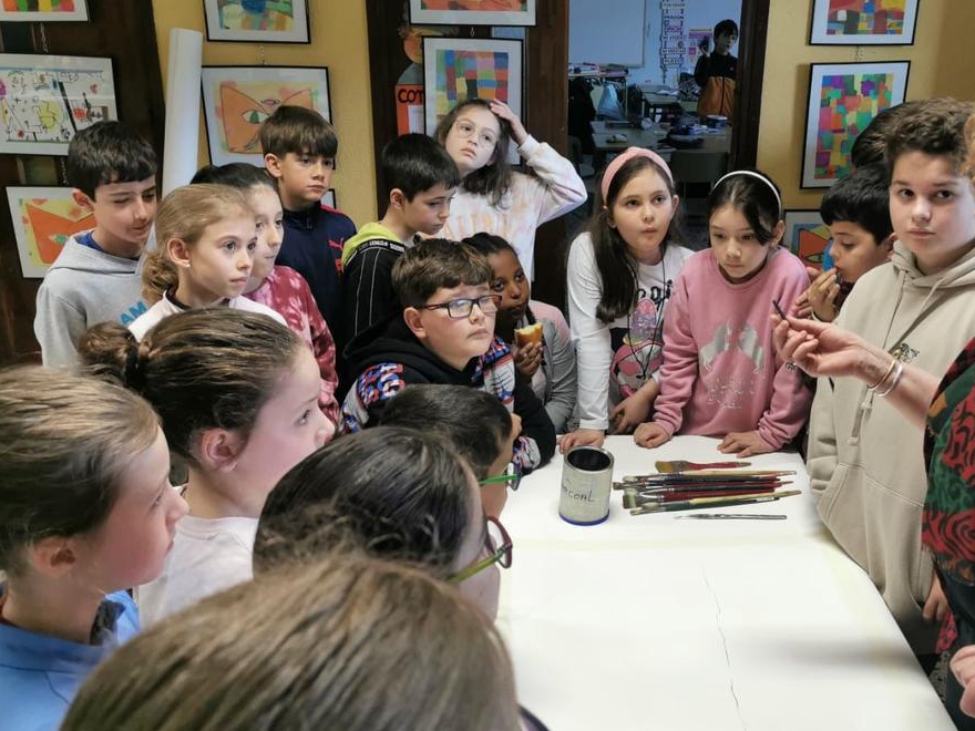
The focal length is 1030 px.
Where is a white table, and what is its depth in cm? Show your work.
Location: (701, 616)
Edges: (505, 576), (924, 676)
Span in the image = √((924 − 505)² + (676 − 576)²) = 431 px
Real span ≈ 58.7 cm
Distance = focal length × real span ÷ span in the image = 1030 × 58.7 ÷ 431 = 140.3 cm
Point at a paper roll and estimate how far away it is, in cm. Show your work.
Location: (182, 107)
Edges: (176, 187), (185, 29)
Span in the image = √((185 − 176)² + (187 − 29)²) = 158 px
Real span ≈ 45.6 cm
Distance = focal length × real span ÷ span in the image = 1030 × 45.6 ÷ 158 = 297.3 cm
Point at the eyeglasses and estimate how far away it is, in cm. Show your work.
Location: (465, 306)
Edges: (418, 308), (499, 305)
Span in the image = √((499 − 418)² + (308 − 305)²) = 81 px
Real span ≈ 14.4 cm
Distance = focal length × real span ÷ span in the image = 1030 × 14.4 ÷ 81 = 183.1 cm
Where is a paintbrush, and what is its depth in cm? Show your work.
Location: (709, 475)
Edges: (622, 479), (794, 473)
Span in the image = √((794 − 622)² + (479 − 473)²) = 172 px
Real span ≈ 29.5 cm
Distance = focal length × real span ÷ span in the image = 1030 × 29.5 ÷ 172 = 176.7 cm
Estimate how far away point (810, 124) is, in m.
3.158
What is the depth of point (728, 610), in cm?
143.5
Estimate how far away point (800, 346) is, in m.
1.485
